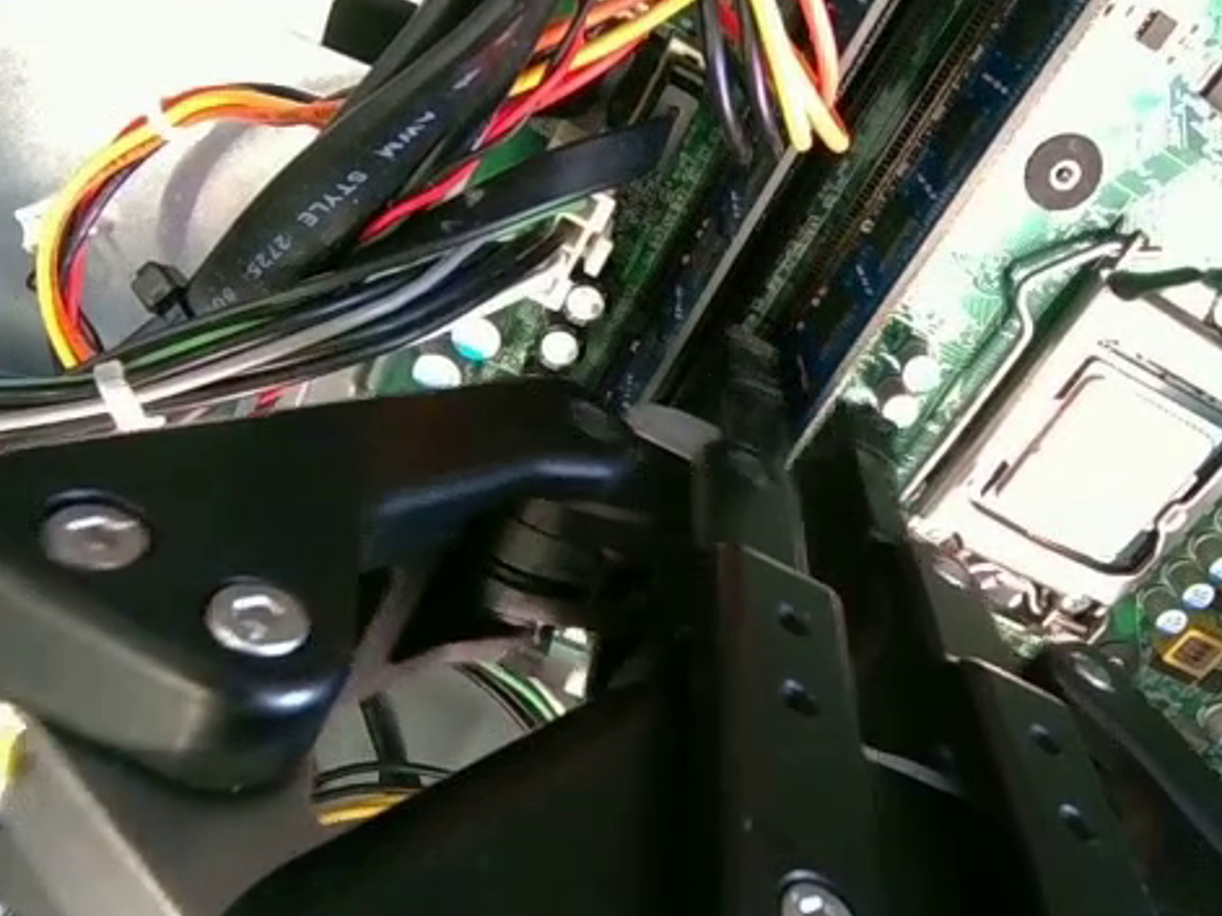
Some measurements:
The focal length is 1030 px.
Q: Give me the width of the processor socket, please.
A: The processor socket: about 54 mm.
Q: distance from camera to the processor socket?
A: Depth: 175 mm.
